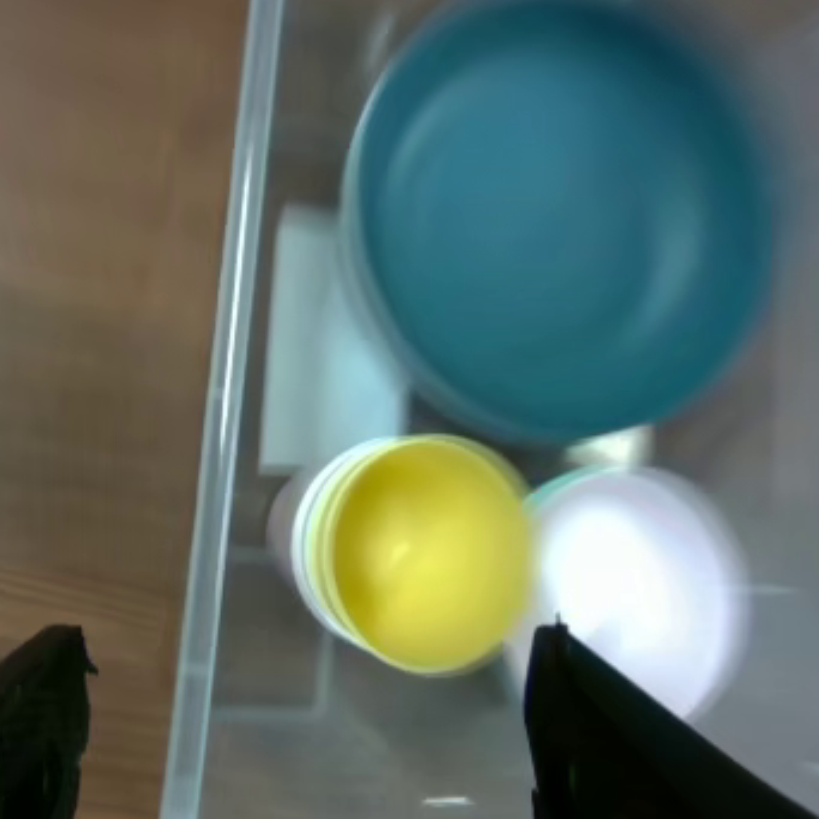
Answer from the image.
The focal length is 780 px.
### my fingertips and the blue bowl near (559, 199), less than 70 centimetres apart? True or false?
true

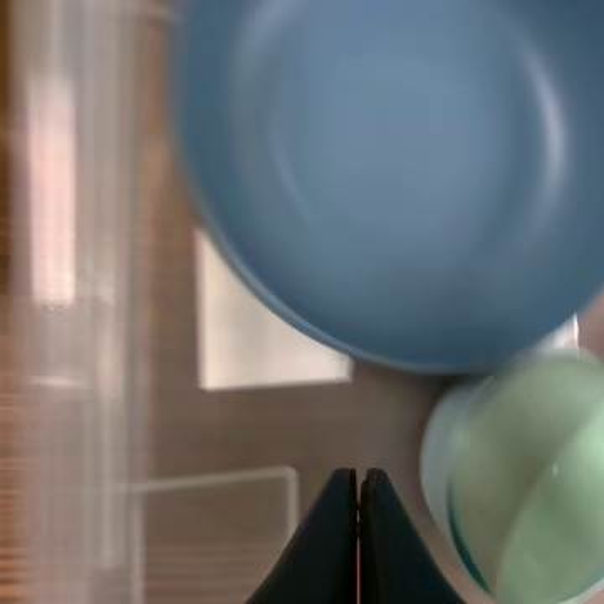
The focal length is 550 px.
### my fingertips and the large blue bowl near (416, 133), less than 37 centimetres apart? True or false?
true

